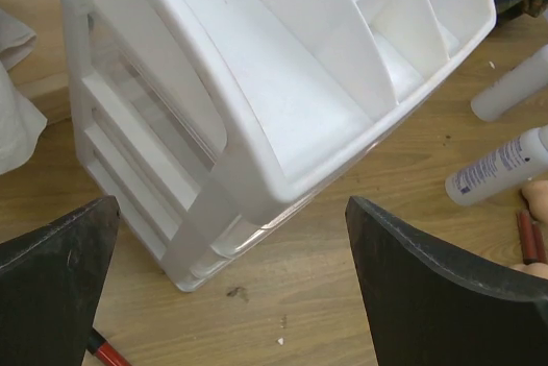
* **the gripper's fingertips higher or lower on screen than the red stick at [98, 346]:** higher
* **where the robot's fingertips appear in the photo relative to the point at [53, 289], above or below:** above
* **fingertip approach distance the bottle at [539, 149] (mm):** 178
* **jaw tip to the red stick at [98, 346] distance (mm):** 231
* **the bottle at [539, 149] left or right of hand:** right
